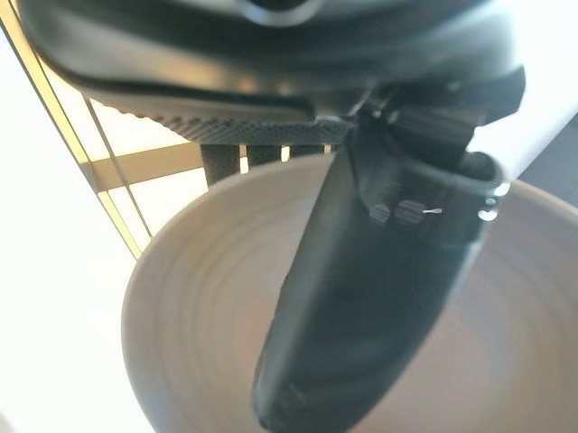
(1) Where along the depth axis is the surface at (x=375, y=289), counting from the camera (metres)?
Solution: approx. 0.060 m
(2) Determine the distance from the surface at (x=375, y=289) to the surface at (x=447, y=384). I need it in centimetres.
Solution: approx. 11.1 cm
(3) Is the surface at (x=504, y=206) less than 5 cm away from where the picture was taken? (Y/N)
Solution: N
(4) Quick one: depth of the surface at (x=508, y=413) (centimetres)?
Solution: approx. 12.8 cm
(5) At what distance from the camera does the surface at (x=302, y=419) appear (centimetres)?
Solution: approx. 7.4 cm
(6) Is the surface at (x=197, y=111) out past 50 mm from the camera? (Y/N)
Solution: Y
